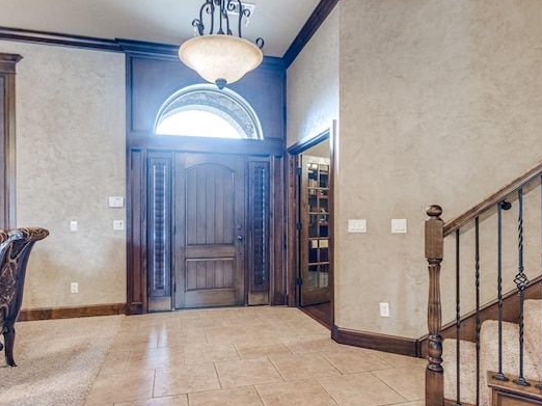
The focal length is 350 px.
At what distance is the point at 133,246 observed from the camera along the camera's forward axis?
432cm

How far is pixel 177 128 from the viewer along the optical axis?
4820 millimetres

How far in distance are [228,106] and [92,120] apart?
185 cm

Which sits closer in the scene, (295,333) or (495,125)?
(495,125)

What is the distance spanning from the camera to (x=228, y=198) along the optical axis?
4.69 m

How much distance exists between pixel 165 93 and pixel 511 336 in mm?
4329

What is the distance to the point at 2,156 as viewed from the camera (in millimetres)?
4021

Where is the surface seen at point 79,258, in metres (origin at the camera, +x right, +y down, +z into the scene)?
(-2.33, 0.67, 4.17)

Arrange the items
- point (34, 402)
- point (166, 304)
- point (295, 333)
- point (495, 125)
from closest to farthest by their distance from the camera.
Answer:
point (34, 402) → point (495, 125) → point (295, 333) → point (166, 304)

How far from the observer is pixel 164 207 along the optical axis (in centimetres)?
448

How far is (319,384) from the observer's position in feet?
8.02

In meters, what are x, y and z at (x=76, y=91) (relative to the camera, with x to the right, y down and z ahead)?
(-2.37, -1.35, 4.27)

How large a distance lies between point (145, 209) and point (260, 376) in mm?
2653

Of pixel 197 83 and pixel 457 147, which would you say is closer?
pixel 457 147

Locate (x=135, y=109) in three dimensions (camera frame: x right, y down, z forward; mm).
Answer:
(-1716, -1176, 4446)

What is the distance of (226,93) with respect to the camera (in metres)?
4.90

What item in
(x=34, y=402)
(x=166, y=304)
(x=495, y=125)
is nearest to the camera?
(x=34, y=402)

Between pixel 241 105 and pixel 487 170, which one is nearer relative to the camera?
pixel 487 170

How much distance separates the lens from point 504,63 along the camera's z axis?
2.78m

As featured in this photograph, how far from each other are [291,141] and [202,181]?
128cm

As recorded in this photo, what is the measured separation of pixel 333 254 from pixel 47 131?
363 cm

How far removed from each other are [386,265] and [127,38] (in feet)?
13.0

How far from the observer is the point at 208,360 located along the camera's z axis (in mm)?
2855
